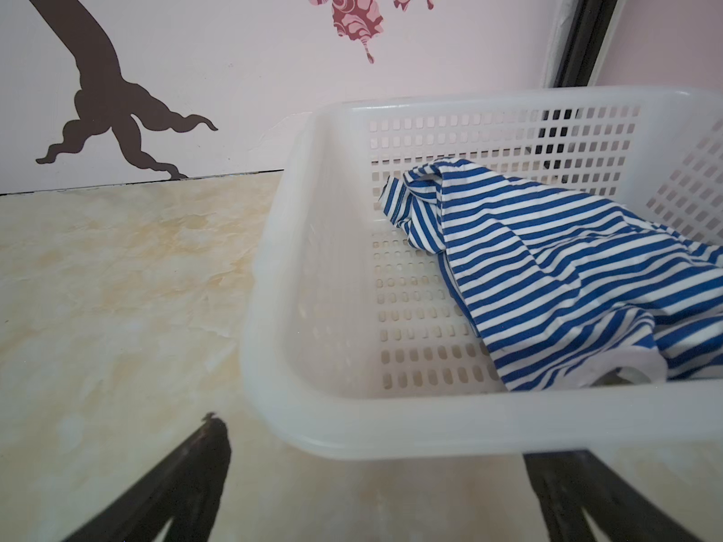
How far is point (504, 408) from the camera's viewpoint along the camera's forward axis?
0.080 m

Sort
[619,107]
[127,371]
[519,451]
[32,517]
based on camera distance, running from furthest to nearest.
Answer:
1. [619,107]
2. [127,371]
3. [32,517]
4. [519,451]

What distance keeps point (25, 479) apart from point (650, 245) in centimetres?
39.1

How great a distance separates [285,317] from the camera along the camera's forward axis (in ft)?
0.344

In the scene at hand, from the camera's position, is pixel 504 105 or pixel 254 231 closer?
pixel 504 105

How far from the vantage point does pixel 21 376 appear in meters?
0.228

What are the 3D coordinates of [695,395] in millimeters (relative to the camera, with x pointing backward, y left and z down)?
(-80, -92, 32)

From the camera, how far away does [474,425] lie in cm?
7.8

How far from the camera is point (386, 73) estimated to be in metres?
0.402

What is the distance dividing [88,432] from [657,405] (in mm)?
276

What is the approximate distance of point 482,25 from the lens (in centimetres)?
37.2

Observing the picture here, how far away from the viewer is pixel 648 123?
26.6cm

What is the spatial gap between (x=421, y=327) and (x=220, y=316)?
159 millimetres

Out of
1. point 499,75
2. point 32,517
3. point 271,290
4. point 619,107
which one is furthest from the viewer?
point 499,75

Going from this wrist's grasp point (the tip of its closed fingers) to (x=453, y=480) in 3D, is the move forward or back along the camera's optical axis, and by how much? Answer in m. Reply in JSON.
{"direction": "forward", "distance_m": 0.062}

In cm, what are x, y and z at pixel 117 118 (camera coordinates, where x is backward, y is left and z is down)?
(-42.1, 33.1, -19.5)

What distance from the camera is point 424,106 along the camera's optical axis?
264 millimetres

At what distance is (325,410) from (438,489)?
112 mm

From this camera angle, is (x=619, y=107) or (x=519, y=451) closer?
(x=519, y=451)

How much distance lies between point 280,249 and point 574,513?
0.402ft

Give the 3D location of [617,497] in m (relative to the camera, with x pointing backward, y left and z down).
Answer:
(-0.061, -0.052, 0.043)

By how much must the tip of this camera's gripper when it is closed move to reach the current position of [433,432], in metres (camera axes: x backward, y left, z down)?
(0.018, -0.015, -0.008)

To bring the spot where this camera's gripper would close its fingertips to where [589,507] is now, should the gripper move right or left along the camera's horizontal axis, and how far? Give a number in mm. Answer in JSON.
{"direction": "right", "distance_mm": 48}

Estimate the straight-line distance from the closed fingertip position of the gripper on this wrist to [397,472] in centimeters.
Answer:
8.7

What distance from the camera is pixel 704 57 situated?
9.89 inches

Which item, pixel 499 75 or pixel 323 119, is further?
pixel 499 75

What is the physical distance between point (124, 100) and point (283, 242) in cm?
43.9
